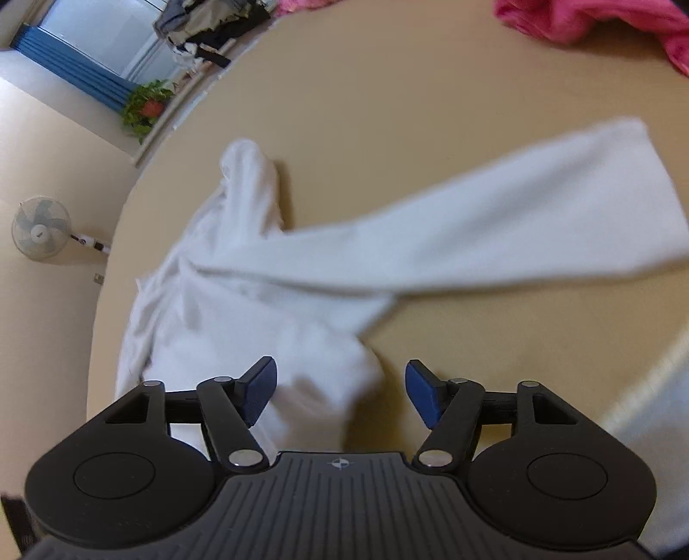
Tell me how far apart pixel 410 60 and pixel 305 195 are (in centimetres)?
21.7

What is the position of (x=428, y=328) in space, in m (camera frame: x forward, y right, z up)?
(0.185, 0.049, -0.023)

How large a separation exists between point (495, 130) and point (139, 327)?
0.480 metres

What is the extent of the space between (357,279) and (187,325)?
20.2 cm

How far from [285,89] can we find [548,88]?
45.3 cm

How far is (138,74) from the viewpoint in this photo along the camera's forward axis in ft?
5.758

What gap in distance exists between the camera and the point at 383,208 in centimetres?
24.0

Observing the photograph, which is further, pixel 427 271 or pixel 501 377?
pixel 427 271

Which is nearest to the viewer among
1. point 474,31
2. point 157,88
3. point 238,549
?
point 238,549

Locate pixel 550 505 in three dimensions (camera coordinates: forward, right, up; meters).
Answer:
(0.038, 0.036, -0.038)

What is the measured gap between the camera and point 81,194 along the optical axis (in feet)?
5.217

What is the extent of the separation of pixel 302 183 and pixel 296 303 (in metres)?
0.146

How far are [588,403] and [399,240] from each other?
0.153m

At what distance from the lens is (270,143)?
41.6cm

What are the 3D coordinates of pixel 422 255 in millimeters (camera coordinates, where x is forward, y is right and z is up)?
(198, 49, 21)

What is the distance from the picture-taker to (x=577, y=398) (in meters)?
0.121

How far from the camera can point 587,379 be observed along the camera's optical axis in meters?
0.121

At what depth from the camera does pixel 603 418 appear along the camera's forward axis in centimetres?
10.8

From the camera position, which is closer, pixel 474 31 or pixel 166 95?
pixel 474 31

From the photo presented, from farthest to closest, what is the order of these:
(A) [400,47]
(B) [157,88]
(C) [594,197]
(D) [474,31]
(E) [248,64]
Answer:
(B) [157,88]
(E) [248,64]
(A) [400,47]
(D) [474,31]
(C) [594,197]

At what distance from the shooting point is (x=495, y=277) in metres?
0.169

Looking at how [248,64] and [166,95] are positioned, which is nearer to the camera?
[248,64]

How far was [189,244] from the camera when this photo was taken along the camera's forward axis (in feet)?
1.256
